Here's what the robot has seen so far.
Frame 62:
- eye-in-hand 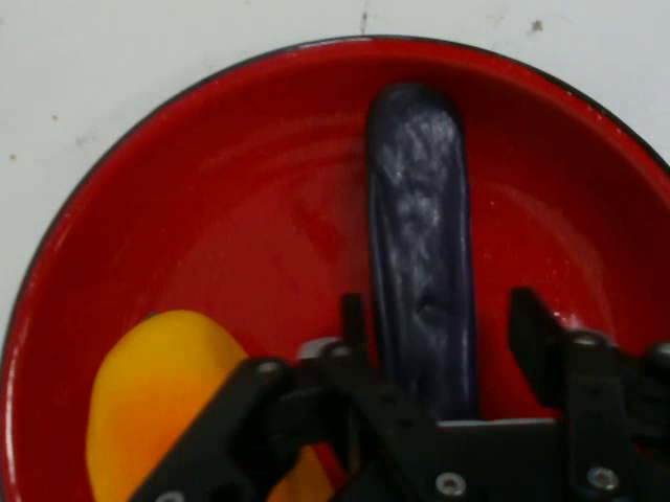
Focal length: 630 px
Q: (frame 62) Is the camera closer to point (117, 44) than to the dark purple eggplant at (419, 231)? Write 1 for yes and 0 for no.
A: 0
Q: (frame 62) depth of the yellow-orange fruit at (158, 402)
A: Somewhere near 19.2 centimeters.
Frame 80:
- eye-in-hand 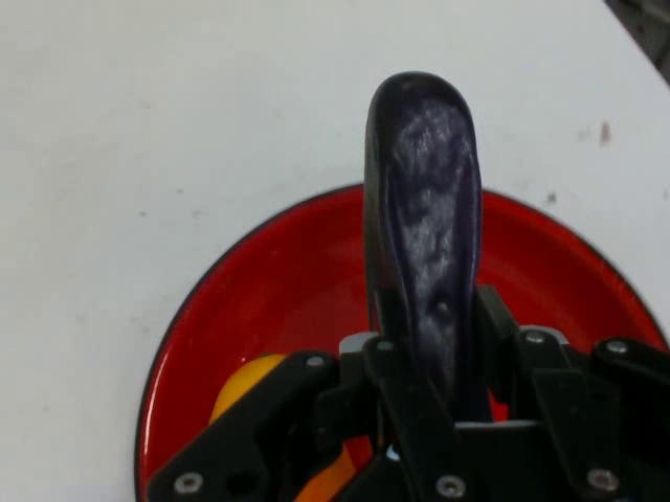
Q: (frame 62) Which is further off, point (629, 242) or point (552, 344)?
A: point (629, 242)
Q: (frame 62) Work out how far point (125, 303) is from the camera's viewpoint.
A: Point (125, 303) sits about 23.2 centimeters away.
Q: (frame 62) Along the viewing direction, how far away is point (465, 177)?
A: 20.0 centimeters or so.
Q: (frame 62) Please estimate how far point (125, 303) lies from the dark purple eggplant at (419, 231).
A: They're about 11.2 centimeters apart.
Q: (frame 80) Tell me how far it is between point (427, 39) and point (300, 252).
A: About 15.4 centimeters apart.
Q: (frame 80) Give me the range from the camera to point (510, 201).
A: It's 29.6 centimeters away.
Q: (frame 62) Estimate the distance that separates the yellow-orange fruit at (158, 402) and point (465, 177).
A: I'd say 11.7 centimeters.
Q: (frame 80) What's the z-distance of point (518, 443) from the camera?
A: That's 11.3 centimeters.
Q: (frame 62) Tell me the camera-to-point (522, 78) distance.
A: Its depth is about 19.5 centimeters.
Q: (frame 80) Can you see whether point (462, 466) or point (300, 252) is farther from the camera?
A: I think point (300, 252).
